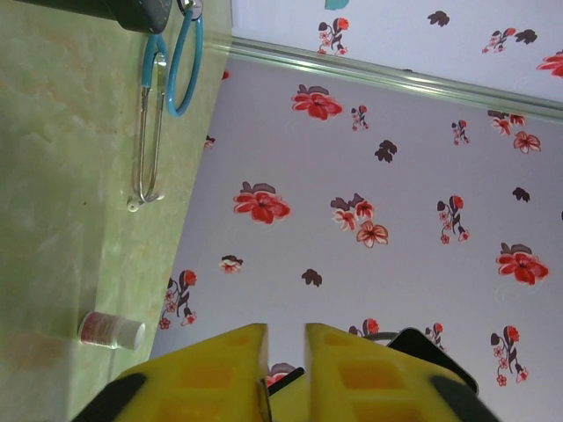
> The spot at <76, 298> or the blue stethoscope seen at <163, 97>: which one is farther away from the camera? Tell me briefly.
the blue stethoscope seen at <163, 97>
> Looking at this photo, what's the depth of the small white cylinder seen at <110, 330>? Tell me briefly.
Around 30.7 centimetres.
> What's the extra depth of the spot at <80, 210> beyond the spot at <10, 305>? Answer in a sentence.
The gap is 6.0 centimetres.
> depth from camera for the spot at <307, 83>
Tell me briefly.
About 81.5 centimetres from the camera.
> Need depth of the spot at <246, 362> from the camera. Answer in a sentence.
It's 6.8 centimetres away.
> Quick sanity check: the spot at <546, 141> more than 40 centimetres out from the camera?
yes
